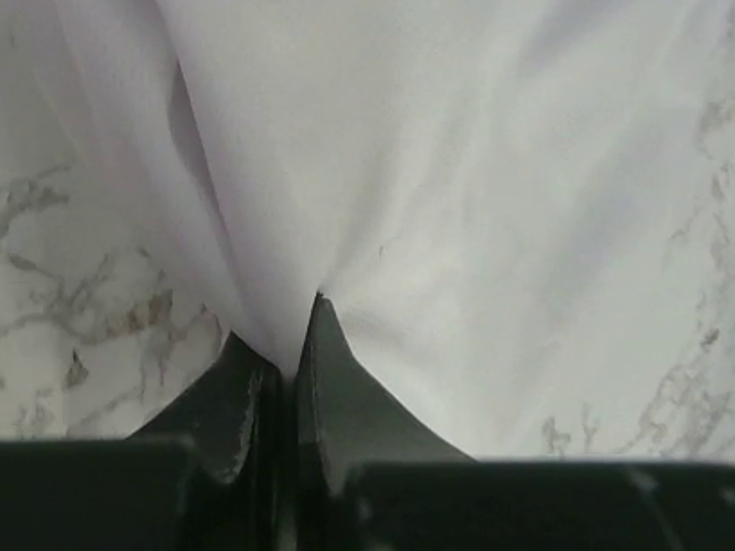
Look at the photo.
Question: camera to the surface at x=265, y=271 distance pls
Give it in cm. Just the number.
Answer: 13.9

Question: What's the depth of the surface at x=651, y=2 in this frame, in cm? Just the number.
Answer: 23.1

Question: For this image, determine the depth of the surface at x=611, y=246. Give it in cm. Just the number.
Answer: 28.5

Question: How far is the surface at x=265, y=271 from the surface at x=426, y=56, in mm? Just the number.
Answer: 86

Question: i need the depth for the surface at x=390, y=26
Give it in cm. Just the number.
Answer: 18.0

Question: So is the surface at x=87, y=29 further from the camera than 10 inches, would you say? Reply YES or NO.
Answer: NO

